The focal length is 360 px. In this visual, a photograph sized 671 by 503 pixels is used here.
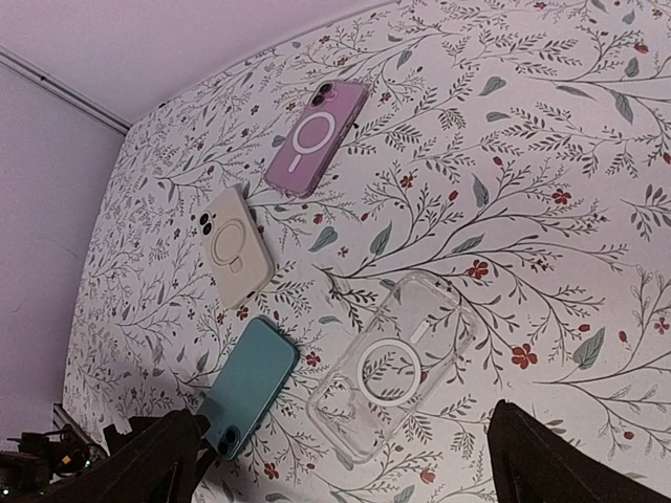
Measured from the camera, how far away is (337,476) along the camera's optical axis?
0.865 ft

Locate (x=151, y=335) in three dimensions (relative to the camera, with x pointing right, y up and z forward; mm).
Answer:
(-264, -123, 452)

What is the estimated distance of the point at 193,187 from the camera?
1.641 feet

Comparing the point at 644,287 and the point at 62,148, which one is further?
the point at 62,148

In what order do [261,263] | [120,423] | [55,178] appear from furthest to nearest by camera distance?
[55,178]
[120,423]
[261,263]

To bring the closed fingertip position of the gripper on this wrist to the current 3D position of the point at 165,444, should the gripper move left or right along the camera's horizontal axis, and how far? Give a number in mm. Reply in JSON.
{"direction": "left", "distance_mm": 46}

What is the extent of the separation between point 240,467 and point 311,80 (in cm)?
47.2

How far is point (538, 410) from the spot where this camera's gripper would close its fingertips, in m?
0.190

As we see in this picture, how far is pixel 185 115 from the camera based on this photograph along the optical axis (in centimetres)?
60.7

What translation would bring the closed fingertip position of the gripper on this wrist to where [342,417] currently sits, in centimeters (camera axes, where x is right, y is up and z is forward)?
(0.3, -8.9, 18.6)

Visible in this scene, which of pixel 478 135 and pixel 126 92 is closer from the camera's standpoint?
pixel 478 135

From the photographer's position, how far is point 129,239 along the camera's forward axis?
0.573 metres

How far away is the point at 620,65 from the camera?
0.234 m

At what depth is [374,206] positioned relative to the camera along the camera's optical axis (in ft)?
1.077

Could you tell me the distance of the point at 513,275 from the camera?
0.247 metres

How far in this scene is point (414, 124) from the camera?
0.334m

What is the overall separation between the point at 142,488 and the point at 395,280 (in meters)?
0.254

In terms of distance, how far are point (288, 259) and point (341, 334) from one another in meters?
0.100

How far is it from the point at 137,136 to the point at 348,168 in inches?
24.60

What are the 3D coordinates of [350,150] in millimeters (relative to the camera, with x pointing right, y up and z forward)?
(14, 103, 363)

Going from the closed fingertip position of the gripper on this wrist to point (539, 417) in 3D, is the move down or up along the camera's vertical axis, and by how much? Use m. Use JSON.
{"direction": "down", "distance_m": 0.065}

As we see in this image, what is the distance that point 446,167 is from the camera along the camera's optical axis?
302mm

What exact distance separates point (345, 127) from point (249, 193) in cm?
14.4

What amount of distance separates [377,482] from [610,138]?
342 mm

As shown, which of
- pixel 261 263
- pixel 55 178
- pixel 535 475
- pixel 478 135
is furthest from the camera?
pixel 55 178

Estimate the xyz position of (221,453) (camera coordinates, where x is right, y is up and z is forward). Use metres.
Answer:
(-0.121, -0.213, 0.319)

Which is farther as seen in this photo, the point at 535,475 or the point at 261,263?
the point at 261,263
